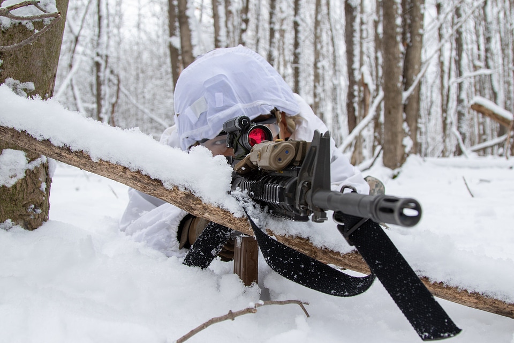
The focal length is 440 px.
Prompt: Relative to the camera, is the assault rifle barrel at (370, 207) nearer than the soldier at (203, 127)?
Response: yes

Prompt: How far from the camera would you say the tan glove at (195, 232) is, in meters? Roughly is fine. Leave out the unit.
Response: 0.89

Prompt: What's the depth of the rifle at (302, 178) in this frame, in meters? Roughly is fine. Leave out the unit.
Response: 0.57

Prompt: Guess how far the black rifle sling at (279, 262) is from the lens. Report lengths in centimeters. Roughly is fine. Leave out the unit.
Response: 65

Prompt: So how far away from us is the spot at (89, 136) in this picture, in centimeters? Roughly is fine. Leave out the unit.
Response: 67

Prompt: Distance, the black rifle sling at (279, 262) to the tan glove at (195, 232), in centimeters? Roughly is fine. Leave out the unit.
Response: 29

